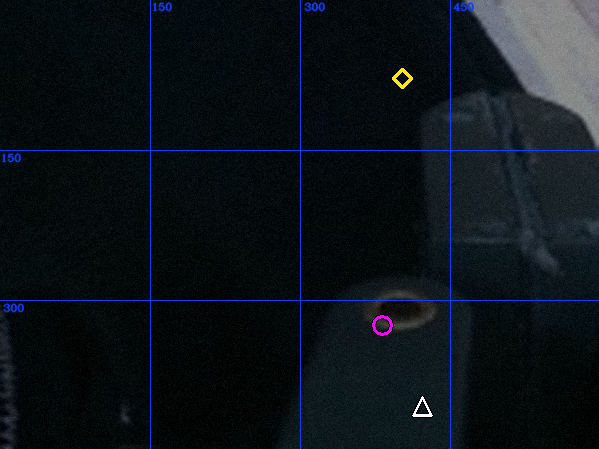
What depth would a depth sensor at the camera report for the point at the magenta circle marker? 7.0 cm.
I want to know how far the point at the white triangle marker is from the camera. 6.2 cm.
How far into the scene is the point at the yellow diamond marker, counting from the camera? 10.5 cm.
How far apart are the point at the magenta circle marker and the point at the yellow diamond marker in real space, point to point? 4.4 cm.
